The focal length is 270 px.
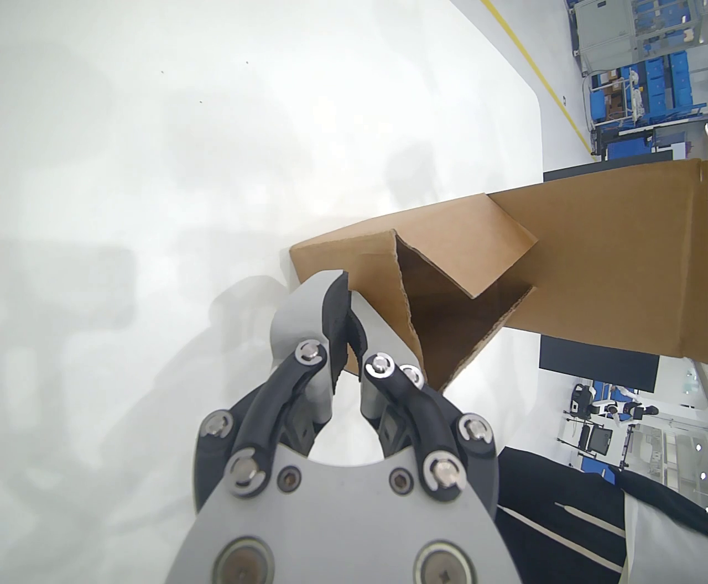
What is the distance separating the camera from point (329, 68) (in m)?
0.169

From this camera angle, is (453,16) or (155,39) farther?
(453,16)

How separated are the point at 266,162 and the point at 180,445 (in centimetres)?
15.4

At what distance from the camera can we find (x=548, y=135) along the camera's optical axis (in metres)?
2.834

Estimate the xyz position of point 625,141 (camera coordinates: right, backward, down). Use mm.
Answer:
(5299, -4479, -2932)

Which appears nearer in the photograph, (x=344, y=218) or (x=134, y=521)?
(x=134, y=521)

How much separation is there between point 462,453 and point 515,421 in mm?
504

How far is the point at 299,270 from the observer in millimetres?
159

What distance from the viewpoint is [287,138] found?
154 mm

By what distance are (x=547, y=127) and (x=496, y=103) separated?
11.781 feet

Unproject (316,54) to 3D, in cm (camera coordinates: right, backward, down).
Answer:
(-1.9, -16.2, -15.5)

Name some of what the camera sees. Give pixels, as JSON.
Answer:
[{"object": "carton", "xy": [581, 266]}]

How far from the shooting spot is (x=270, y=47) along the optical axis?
14.3 cm

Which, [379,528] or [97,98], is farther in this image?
[97,98]

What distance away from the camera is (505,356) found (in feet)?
1.315

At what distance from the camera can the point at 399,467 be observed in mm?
62

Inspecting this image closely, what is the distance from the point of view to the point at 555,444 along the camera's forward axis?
163.61 inches

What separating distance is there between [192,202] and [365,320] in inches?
3.91
